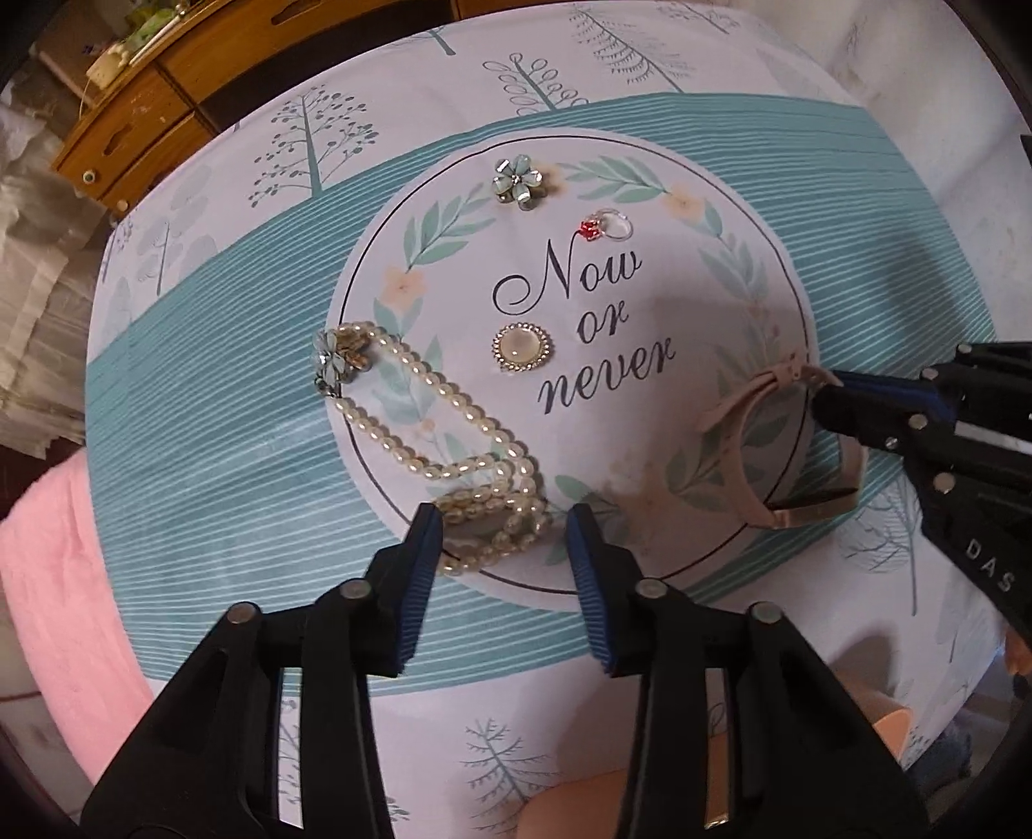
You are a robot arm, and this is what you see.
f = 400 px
As the camera sees it, how much left or right, up or down, and forward or back does the round pearl brooch at [522, 346] need to travel to get to the flower brooch at [519, 182]? left: 0.001 m; up: 0.069 m; forward: 0.001 m
Is the round pearl brooch at [522, 346] skinnier than 0.05 m? Yes or no? yes
To get to the watch in this view, which way must the flower brooch at [519, 182] slide, left or right? right
If someone slid the watch over to the flower brooch at [519, 182], would it travel up or down in the frame? up
